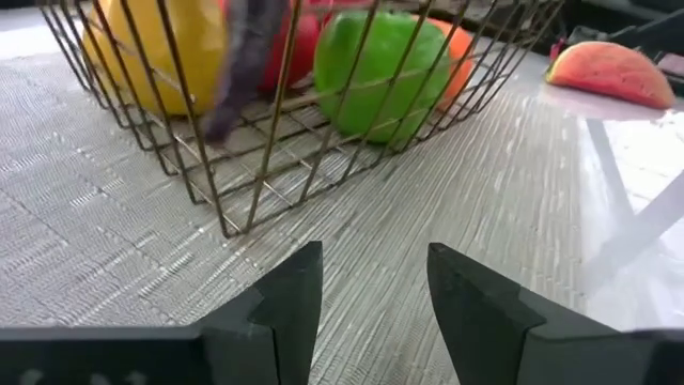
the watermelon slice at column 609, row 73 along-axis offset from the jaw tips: 26.8 centimetres.
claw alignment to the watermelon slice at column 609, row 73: 25.3 centimetres to the right and 5.3 centimetres up.
